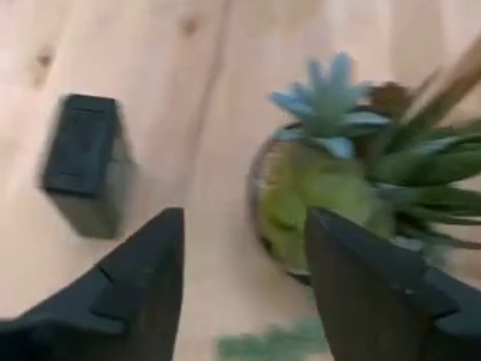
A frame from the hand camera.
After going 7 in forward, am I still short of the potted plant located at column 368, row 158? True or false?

False

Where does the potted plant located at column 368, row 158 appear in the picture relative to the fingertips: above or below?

Above

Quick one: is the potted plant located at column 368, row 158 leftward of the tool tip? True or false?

False

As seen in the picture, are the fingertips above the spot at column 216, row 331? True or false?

True

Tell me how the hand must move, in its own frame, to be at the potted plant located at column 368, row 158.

Right by 2.8 in, down by 1.0 in and forward by 4.6 in

